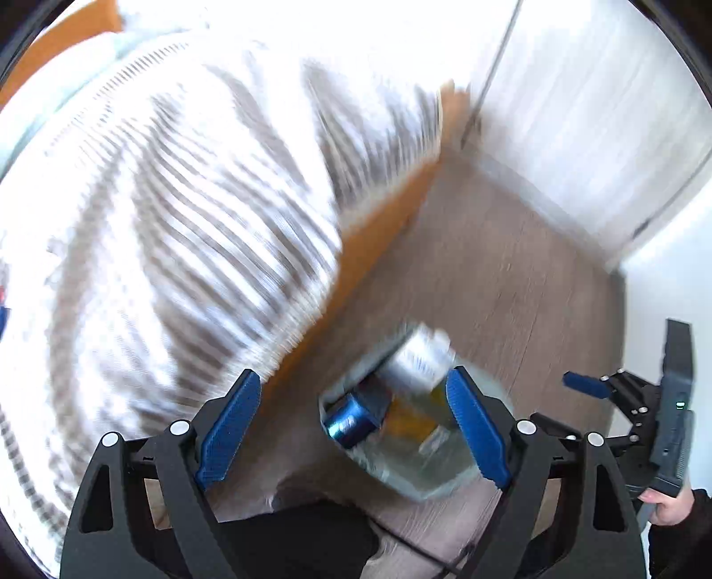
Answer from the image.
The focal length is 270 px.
Operator: Does the spot at (342, 200) lie farther from the camera than the spot at (429, 261)?
Robot: no
Operator: How far away from the viewer does the spot at (192, 390) sit? No need to be exact.
Robot: around 7 inches
Operator: Distance of the spot at (342, 200) relative to the spot at (135, 374)? No need to be exact.
Robot: around 8 inches
